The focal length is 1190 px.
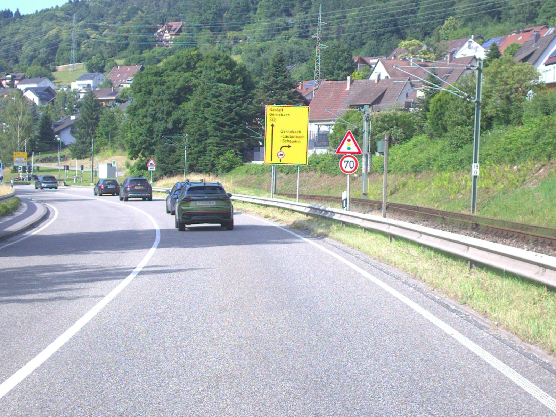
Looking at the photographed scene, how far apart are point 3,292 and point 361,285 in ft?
15.7

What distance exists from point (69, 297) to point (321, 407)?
7.86 m

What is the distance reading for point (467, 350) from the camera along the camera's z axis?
10.3m

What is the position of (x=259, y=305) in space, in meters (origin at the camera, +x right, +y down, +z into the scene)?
(-0.22, 1.12, 13.91)

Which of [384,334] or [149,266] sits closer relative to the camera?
[384,334]

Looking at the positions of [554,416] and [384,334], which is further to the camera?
[384,334]

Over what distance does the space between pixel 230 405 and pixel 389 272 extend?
10.5m

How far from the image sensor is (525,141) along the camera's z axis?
73190 mm

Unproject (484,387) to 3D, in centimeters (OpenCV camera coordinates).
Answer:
(148, 127, 851)

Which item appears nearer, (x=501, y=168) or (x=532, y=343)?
(x=532, y=343)

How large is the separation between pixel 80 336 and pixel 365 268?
845cm

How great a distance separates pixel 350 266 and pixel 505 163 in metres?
53.9

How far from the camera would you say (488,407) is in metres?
7.81

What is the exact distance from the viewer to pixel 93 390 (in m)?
8.42

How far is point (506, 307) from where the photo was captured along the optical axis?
1256 centimetres

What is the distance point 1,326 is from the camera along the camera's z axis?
12102 mm

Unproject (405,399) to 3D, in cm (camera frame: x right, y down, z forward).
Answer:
(86, 128, 803)

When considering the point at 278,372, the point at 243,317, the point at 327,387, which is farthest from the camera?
the point at 243,317

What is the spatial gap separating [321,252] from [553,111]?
55807 millimetres

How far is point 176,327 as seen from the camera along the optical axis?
12.0m

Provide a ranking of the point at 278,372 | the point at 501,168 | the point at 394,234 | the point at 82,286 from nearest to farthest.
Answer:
1. the point at 278,372
2. the point at 82,286
3. the point at 394,234
4. the point at 501,168

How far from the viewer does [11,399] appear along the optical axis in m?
8.03

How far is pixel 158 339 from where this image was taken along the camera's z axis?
1115 cm
